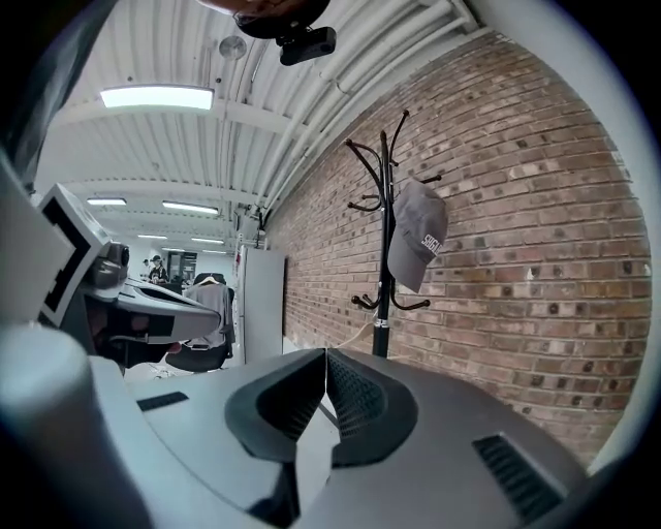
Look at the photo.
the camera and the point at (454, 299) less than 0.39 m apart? No
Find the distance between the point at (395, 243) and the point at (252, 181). 3.23 m
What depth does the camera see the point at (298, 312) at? 1.72 m
